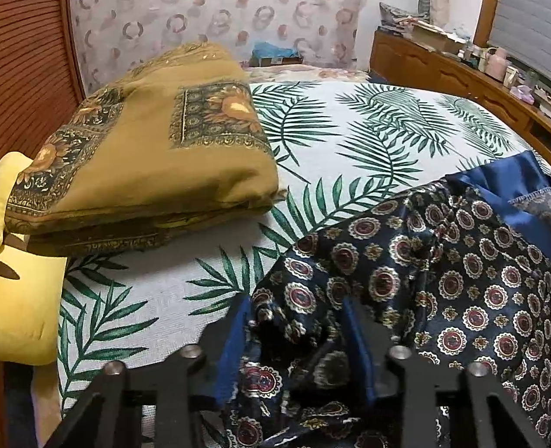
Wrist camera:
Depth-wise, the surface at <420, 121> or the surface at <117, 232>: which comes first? The surface at <117, 232>
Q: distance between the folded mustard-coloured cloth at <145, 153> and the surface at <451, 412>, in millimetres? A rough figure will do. 177mm
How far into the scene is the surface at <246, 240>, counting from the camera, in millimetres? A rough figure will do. 152mm
